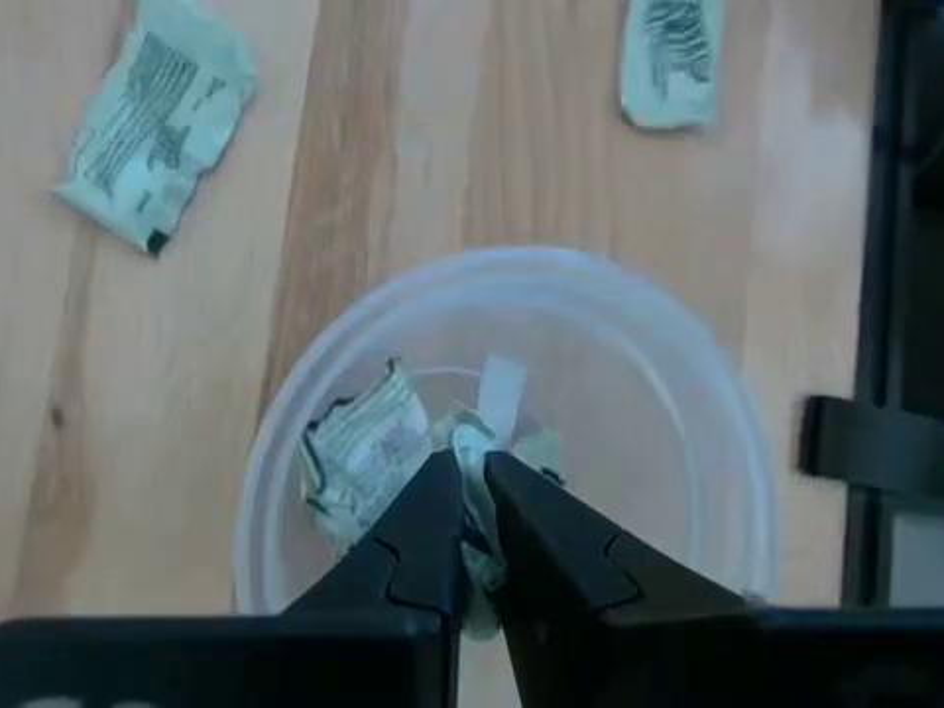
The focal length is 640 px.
My fingers vs the black frame rail at pixel [882, 295]: how far apart, left to right in inches?
Right by 5.7 inches
How far forward is the black frame rail at pixel [882, 295], measured from the fingertips along where the gripper points in inches?
4.1 inches
